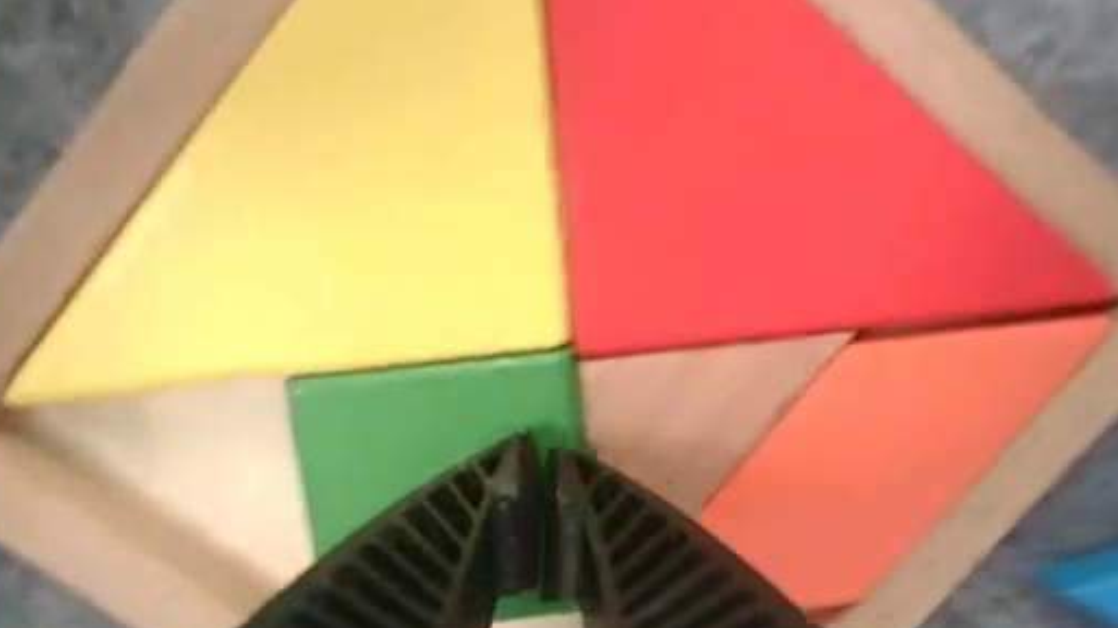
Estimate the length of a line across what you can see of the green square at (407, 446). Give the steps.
Physical span ≈ 3.5 cm
Endpoints: (299, 467), (580, 415)
Span in the image = √((580 − 299)² + (467 − 415)²) = 286 px
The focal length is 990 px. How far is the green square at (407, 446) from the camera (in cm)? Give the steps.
Distance = focal length × physical span / span in the image = 990 × 3.5 / 286 = 12.1 cm
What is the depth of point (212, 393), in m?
0.124
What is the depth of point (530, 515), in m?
0.114
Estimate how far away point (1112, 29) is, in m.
0.122
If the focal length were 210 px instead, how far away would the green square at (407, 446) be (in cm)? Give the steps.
Distance = focal length × physical span / span in the image = 210 × 3.5 / 286 = 2.6 cm
